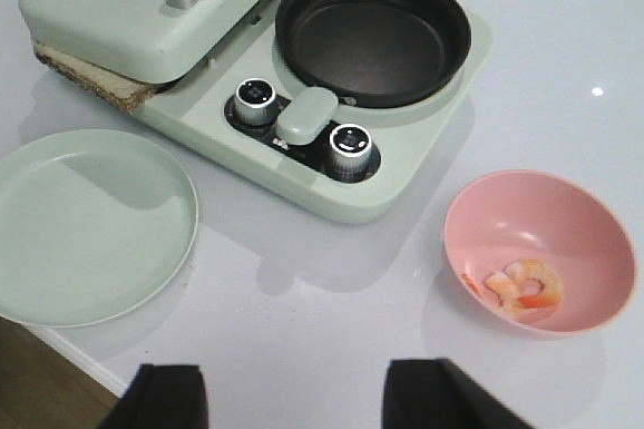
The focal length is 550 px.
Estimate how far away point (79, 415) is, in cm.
111.5
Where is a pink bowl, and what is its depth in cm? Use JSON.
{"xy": [511, 216], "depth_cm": 43.7}
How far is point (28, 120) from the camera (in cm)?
51.0
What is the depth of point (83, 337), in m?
0.404
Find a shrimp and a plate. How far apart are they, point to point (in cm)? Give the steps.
Shrimp: at (526, 270), depth ≈ 42.4 cm
Plate: at (76, 228), depth ≈ 44.5 cm
Gap in the image plane ≈ 35.5 cm
Depth gap = 44.5 - 42.4 = 2.1 cm
Distance = √(gap in the image plane² + depth gap²) = √(35.5² + 2.1²) = 35.6 cm
